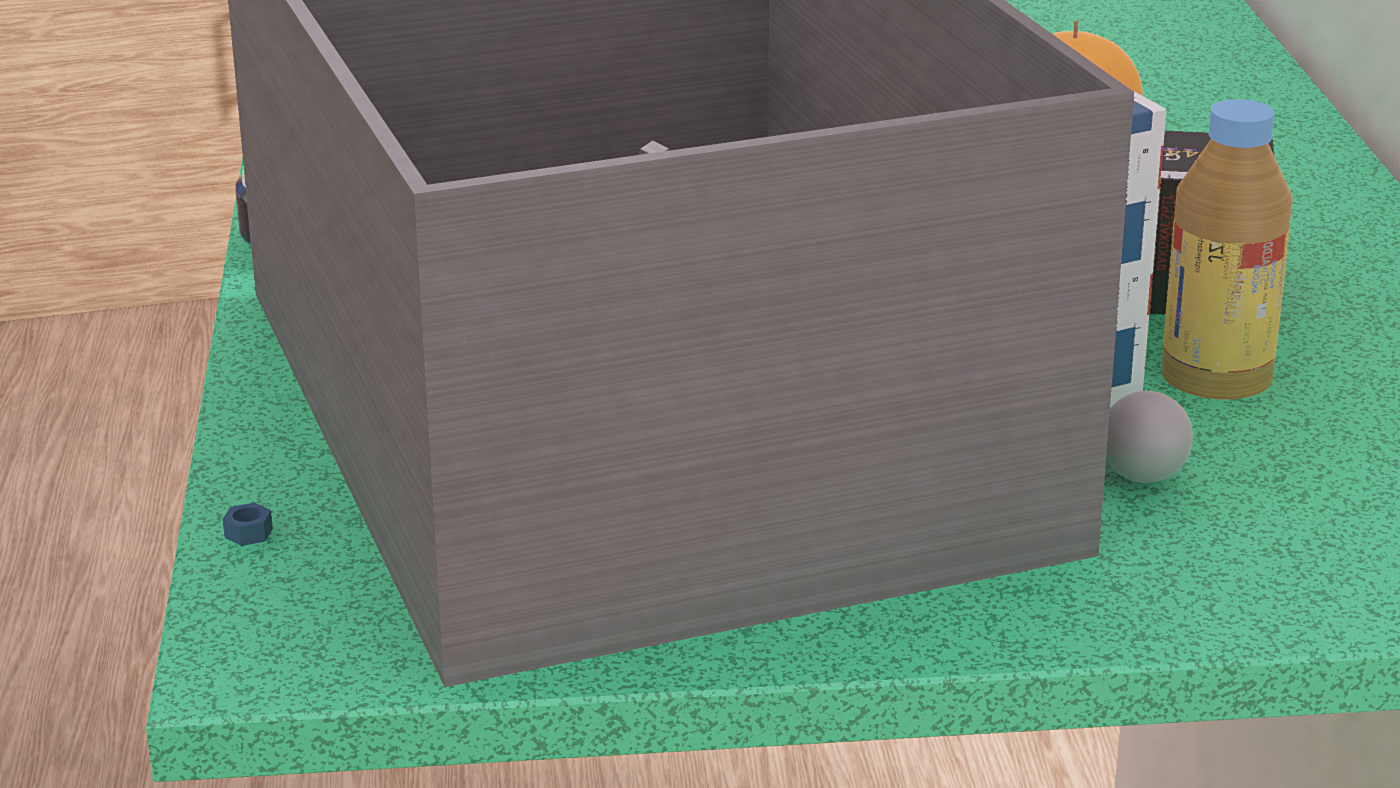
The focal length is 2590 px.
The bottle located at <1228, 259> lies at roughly 1250 mm from the camera.
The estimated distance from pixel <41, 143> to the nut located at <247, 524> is 2251 mm.
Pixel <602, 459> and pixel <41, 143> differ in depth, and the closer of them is pixel <602, 459>.
